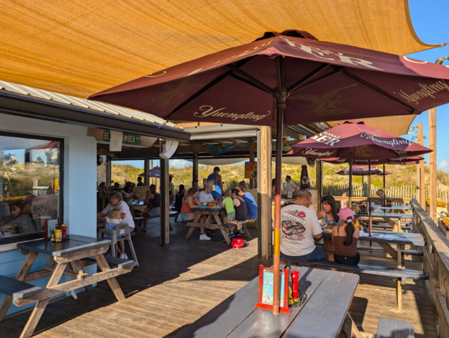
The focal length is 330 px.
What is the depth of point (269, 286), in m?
2.068
